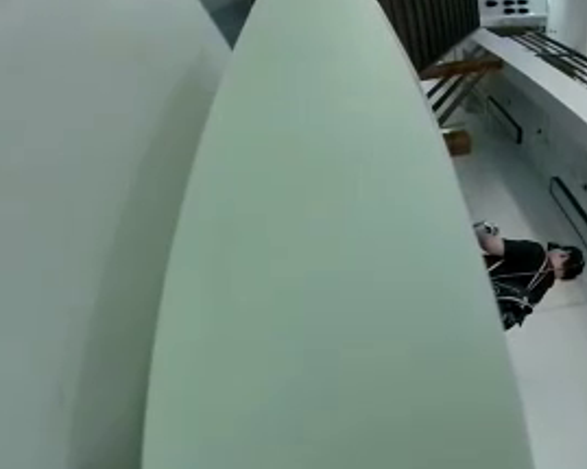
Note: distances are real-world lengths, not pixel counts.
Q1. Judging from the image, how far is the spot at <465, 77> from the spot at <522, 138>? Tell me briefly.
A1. The distance is about 1.02 m.

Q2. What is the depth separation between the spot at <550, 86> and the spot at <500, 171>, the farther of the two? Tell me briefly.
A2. About 1.18 m further away.

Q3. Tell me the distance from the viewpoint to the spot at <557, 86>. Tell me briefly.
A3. Around 2.80 m.

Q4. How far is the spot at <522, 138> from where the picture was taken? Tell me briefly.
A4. Close to 3.61 m.

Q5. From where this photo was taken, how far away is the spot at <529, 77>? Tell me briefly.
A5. Looks like 3.11 m.

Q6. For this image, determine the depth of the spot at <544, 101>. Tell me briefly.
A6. Its depth is about 2.90 m.

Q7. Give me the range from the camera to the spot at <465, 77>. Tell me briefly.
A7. I'd say 3.82 m.

